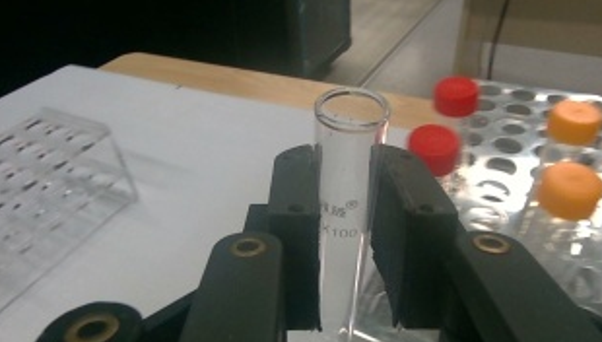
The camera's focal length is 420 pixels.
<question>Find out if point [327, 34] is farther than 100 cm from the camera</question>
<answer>Yes.</answer>
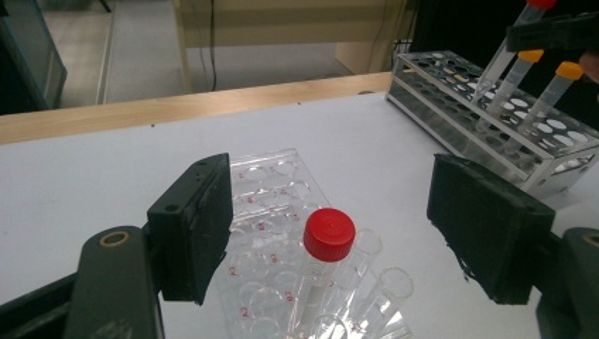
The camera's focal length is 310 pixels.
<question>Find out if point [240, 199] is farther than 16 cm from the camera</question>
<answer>Yes.</answer>
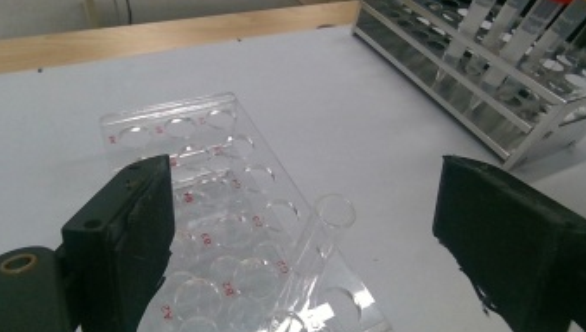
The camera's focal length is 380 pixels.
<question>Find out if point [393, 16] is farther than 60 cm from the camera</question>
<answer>No.</answer>
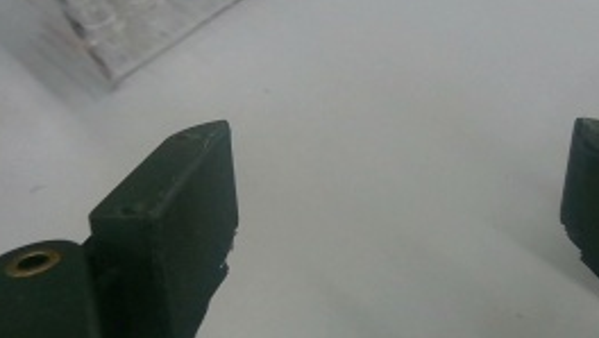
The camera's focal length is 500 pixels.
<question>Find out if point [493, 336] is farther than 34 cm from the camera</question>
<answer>No.</answer>
